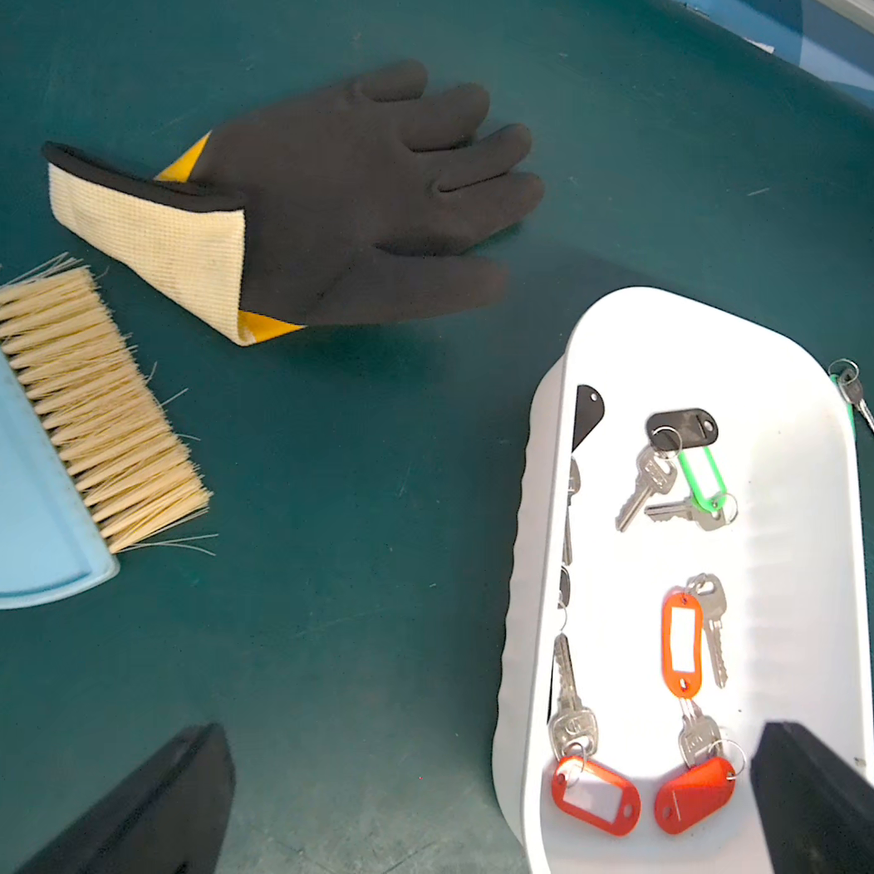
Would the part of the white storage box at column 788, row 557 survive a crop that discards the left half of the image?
Yes.
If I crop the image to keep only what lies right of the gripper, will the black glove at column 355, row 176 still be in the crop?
No.
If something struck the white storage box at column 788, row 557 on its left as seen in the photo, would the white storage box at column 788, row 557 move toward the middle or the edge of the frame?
The edge.
